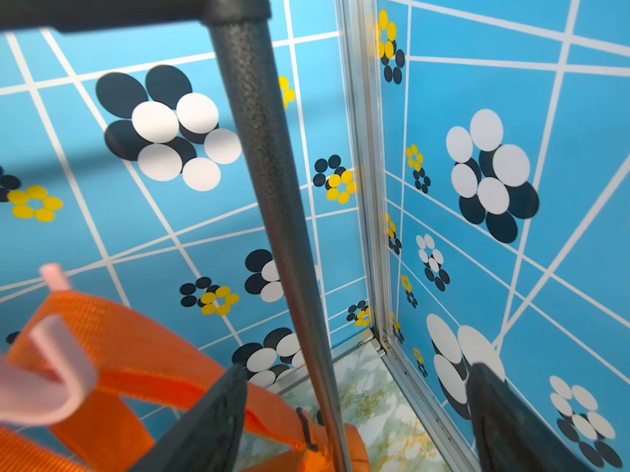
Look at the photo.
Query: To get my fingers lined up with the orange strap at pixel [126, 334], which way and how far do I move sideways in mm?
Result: Left 91 mm.
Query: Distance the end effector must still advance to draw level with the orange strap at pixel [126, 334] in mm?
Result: 19 mm.
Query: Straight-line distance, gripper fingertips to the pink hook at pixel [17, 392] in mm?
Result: 101 mm.
